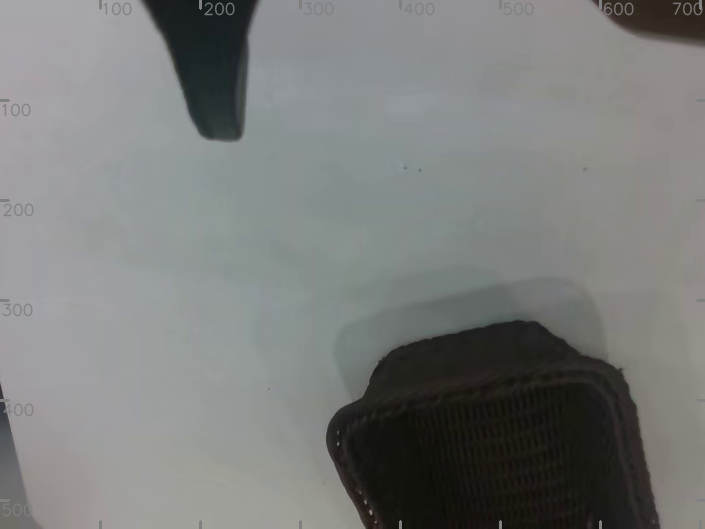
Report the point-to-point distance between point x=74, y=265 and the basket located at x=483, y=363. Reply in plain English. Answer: About 0.317 meters.
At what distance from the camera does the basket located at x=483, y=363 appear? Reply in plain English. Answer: Roughly 0.435 meters.
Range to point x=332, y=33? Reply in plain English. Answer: 0.412 meters, roughly.
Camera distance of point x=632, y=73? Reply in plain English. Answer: The camera is 0.408 meters from point x=632, y=73.
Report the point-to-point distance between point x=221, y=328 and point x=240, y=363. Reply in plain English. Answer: Best guess: 0.036 meters.
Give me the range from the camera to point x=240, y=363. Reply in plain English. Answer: Approximately 0.554 meters.
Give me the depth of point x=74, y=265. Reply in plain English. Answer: 0.519 meters or so.
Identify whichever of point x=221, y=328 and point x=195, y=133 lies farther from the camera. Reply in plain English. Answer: Point x=221, y=328 is further.
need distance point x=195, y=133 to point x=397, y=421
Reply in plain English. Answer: ~0.263 meters
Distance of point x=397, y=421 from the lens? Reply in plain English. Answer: 0.524 meters from the camera.
